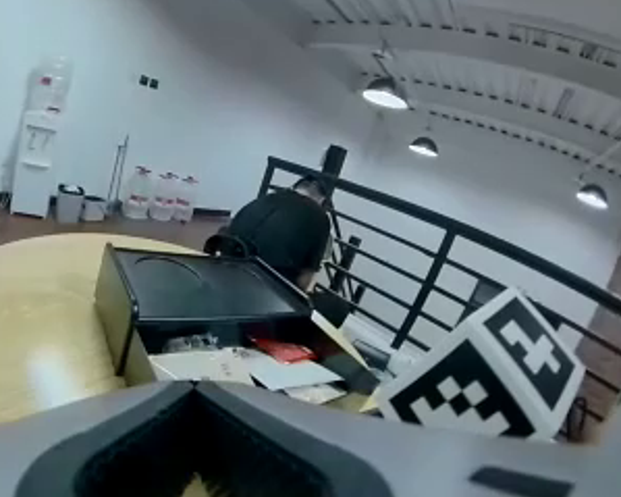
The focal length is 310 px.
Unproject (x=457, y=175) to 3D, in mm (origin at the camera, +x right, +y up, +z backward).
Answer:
(2533, 1165, -5445)

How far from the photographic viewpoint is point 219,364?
0.906 feet

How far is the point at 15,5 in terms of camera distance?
3.565ft

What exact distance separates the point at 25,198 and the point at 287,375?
242.5cm

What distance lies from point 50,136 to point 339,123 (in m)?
4.357

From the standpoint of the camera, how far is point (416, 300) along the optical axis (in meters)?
1.944

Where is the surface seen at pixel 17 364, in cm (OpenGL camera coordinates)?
(-25.7, -11.9, -19.7)

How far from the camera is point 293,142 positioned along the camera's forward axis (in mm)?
4312

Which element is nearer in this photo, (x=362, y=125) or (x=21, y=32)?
(x=21, y=32)

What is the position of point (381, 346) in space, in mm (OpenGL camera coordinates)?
(453, -599, -2031)

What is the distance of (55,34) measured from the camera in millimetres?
1486

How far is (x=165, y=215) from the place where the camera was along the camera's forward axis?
9.356 ft

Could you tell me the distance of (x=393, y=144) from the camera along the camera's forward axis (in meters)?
5.756

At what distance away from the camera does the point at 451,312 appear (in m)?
5.273

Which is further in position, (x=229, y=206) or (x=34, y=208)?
(x=229, y=206)

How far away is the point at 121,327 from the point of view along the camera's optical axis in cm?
25.6

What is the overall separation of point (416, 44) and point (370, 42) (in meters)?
0.502

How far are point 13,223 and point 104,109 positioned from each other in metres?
1.251

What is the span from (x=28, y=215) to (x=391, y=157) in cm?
560.8

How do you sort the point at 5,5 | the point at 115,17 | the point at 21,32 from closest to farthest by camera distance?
the point at 5,5 < the point at 21,32 < the point at 115,17

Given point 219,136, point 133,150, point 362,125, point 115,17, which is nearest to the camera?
point 115,17

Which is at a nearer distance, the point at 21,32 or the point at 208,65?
the point at 21,32

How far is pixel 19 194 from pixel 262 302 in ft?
7.722
